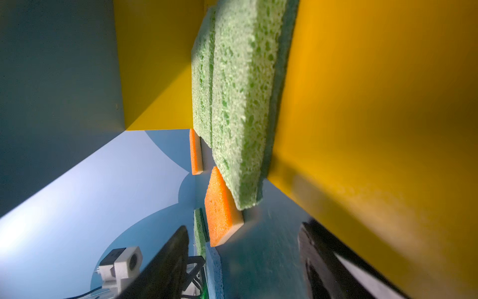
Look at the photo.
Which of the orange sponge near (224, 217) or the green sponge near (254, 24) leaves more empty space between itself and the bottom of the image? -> the green sponge
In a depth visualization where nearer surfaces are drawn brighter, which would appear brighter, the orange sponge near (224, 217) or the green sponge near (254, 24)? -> the green sponge
